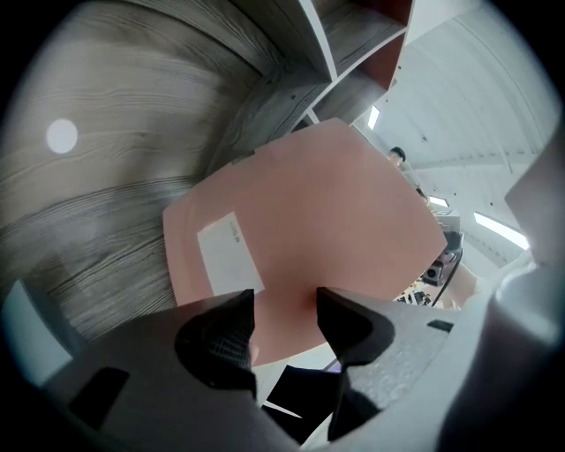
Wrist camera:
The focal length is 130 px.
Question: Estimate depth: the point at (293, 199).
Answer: 4.6 in from the camera.

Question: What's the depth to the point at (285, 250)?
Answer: Estimated at 4.3 in.

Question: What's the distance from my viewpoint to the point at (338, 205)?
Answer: That's 4.3 in.

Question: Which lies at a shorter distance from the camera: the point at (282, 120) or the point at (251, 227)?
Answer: The closer one is the point at (251, 227).

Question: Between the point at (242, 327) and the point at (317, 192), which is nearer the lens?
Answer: The point at (242, 327) is closest.

